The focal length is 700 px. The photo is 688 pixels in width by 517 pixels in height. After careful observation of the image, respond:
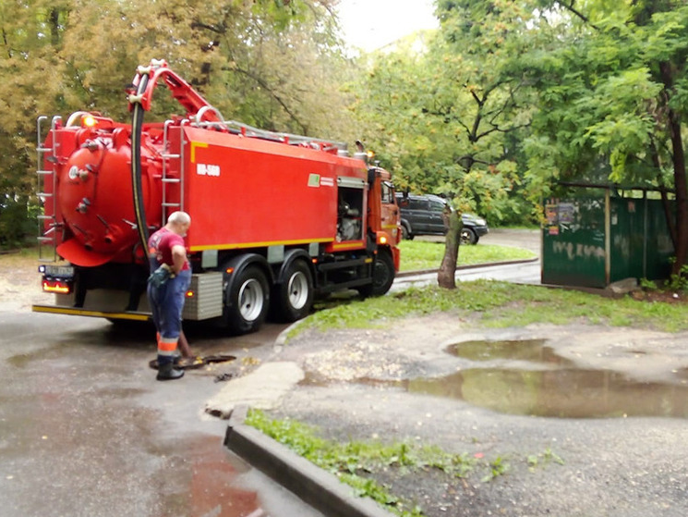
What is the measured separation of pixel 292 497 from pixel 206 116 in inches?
277

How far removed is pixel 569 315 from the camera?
11.5 m

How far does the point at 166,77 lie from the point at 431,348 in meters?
5.41

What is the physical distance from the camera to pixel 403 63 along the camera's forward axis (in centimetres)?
1369

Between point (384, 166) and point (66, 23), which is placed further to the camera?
point (66, 23)

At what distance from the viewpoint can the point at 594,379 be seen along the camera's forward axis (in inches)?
291

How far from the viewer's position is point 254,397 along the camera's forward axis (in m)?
6.61

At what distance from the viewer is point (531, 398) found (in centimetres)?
667

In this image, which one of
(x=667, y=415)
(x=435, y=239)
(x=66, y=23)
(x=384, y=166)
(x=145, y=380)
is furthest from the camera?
(x=435, y=239)

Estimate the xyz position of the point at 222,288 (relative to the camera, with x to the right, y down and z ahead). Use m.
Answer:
(-1.66, 0.40, 9.59)

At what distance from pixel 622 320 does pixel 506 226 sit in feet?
119

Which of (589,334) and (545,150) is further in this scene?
(545,150)

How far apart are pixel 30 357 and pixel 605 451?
6800mm

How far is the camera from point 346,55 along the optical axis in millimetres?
20547

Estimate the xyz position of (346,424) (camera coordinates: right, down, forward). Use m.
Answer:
(0.02, 1.37, 5.79)

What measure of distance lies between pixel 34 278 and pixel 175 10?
23.7ft

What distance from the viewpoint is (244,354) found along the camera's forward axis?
9085 millimetres

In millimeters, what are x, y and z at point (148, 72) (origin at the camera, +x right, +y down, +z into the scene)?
(-2501, -2371, 8983)

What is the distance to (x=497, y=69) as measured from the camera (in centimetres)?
1308

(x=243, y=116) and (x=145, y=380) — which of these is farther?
(x=243, y=116)

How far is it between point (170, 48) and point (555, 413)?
44.4ft

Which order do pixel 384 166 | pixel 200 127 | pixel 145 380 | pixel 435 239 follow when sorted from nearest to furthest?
1. pixel 145 380
2. pixel 200 127
3. pixel 384 166
4. pixel 435 239

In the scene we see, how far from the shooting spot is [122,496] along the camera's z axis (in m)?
4.57
